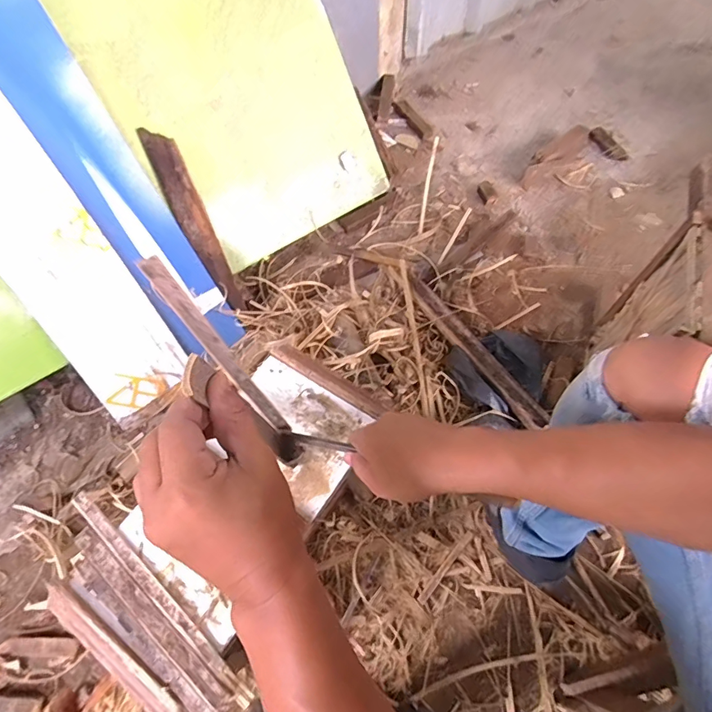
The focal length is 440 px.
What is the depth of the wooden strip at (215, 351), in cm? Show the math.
Endpoints: (144, 258), (286, 431)
Physical size ≈ 19.0 cm
Size in the image = √((286 − 144)² + (431 − 258)²) = 224 px
Depth = focal length × physical size / size in the image = 440 × 19.0 / 224 = 37.3 cm
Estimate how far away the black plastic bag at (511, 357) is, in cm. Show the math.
Endpoints: (447, 366), (546, 366)
Physical size ≈ 19.0 cm
Size in the image = 546 − 447 = 99 px
Depth = focal length × physical size / size in the image = 440 × 19.0 / 99 = 84.4 cm
